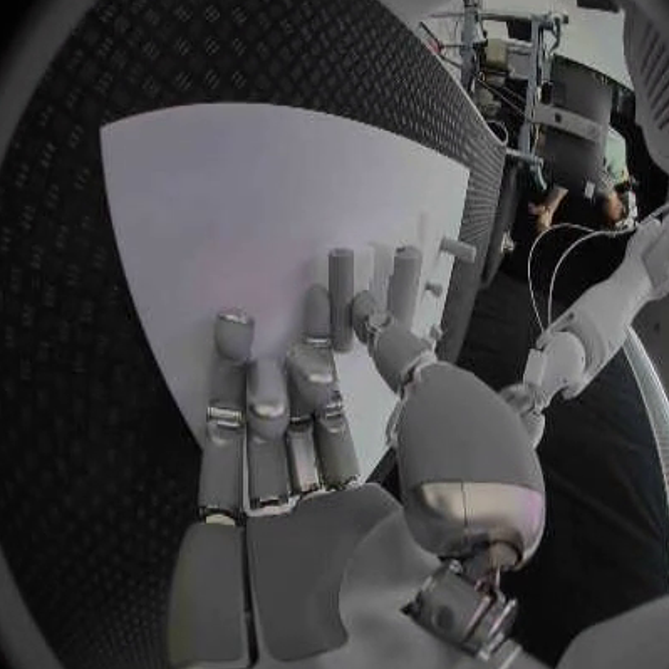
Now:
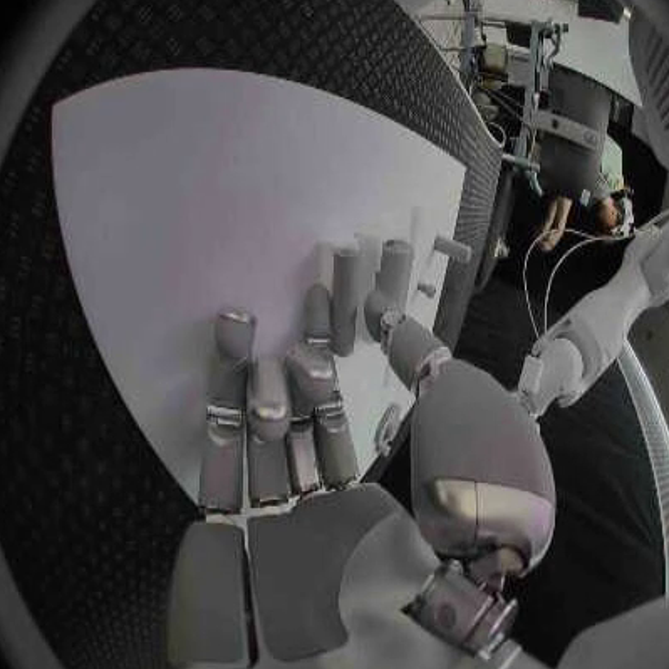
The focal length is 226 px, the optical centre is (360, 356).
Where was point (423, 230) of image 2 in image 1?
[430, 233]
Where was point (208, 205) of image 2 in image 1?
[245, 223]
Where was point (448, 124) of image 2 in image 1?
[451, 130]
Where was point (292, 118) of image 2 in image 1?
[314, 143]
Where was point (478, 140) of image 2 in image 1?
[481, 140]
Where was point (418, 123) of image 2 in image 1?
[423, 134]
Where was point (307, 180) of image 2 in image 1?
[327, 197]
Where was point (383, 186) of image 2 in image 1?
[392, 197]
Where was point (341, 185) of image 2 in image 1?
[356, 199]
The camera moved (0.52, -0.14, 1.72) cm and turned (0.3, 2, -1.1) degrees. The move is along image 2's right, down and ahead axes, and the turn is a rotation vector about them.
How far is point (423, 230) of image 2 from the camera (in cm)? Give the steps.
Match in image 1: (430, 233)
Lens distortion: too large to triangulate
Depth by eye ≈ 21.8 cm
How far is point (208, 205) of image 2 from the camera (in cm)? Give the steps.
Match in image 1: (245, 223)
Lens distortion: too large to triangulate
Depth by eye ≈ 6.8 cm
